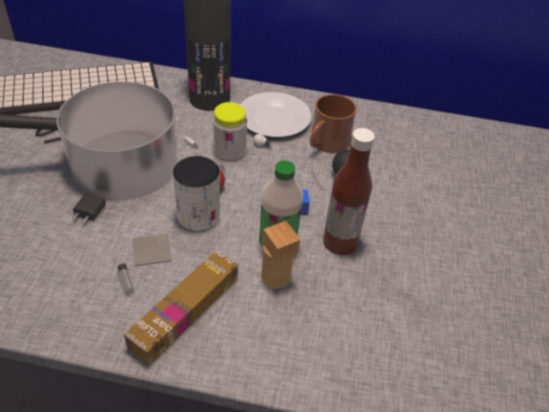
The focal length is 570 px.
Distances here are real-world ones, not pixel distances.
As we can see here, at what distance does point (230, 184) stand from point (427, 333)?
434 mm

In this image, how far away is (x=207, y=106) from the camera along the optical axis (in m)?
1.19

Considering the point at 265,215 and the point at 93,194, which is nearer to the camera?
the point at 265,215

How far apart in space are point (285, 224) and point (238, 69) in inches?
29.24

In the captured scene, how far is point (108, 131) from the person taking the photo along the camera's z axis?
1.12 meters

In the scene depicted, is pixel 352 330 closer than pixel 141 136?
Yes

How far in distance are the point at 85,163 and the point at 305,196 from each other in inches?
14.81

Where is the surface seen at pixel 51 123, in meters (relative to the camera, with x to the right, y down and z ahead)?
(-0.378, -0.140, 0.961)

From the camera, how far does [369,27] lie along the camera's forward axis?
1321 mm

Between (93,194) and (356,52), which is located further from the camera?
(356,52)

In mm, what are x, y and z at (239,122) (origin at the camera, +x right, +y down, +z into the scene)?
(-63, -152, 1031)

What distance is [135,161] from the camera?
948 millimetres

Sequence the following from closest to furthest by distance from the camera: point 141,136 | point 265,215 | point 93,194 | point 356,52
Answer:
point 265,215
point 93,194
point 141,136
point 356,52

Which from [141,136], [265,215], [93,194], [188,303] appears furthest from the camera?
[141,136]

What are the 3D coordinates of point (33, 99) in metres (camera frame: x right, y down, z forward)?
(-0.494, -0.217, 1.164)

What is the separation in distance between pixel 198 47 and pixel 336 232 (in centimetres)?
46.2

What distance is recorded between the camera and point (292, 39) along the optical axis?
138.3 cm

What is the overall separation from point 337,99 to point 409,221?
0.29 metres

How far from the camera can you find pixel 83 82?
1.21 metres

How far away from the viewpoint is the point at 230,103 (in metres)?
1.06

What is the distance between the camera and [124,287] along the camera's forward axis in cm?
86.1

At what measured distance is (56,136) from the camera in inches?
43.78

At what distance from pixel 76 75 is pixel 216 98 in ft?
1.04
